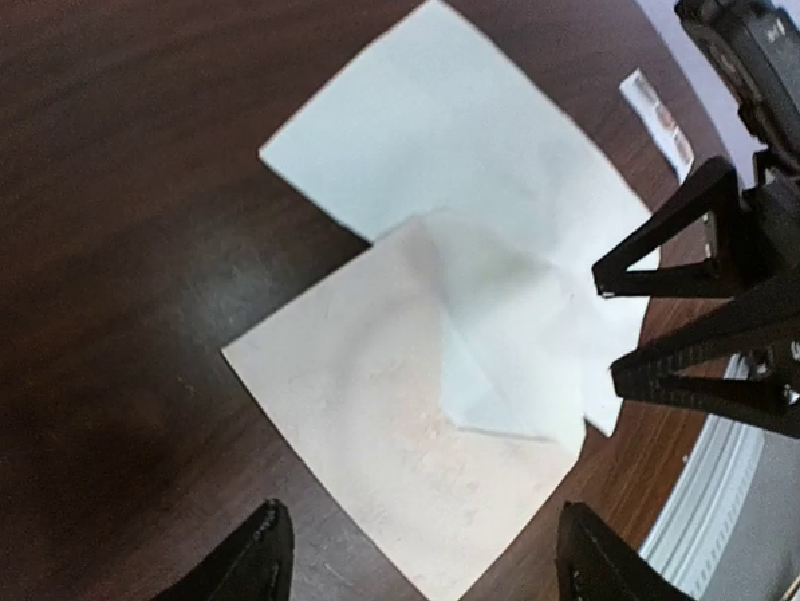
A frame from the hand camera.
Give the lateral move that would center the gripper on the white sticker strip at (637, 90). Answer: Best guess: 21 cm right.
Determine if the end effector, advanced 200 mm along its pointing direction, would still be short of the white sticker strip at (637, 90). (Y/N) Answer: Y
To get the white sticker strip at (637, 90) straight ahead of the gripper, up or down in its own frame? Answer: You'd move up.
